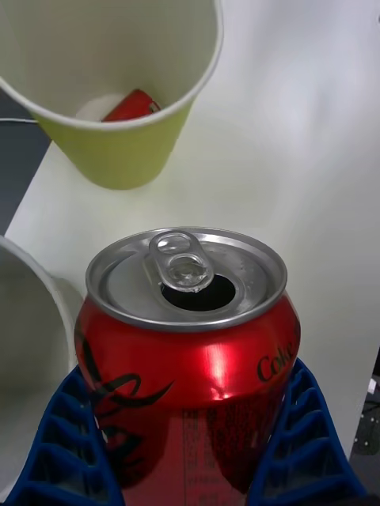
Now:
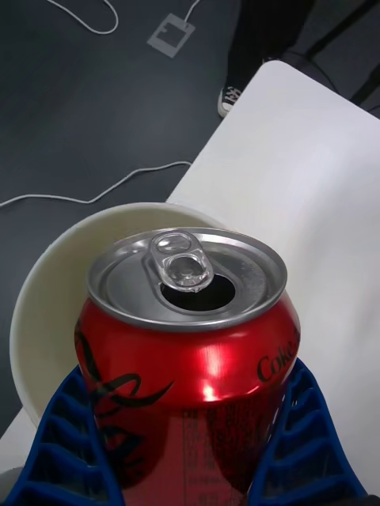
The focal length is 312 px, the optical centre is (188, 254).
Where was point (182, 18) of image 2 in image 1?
out of view
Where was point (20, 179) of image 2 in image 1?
out of view
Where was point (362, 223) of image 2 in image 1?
[306, 33]
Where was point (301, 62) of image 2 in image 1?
out of view
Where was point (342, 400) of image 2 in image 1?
[304, 189]
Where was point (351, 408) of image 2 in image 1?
[312, 194]
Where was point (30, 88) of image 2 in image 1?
out of view
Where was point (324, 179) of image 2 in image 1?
out of view
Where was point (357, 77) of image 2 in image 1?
out of view
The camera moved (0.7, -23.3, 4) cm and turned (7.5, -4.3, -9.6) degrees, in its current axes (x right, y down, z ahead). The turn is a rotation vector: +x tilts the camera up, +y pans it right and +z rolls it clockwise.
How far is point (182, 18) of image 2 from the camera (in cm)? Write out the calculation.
In image 1: out of view, so can't triangulate
Estimated depth ≈ 162.4 cm
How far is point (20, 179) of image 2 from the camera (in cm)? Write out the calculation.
In image 1: out of view, so can't triangulate
Estimated depth ≈ 134.1 cm
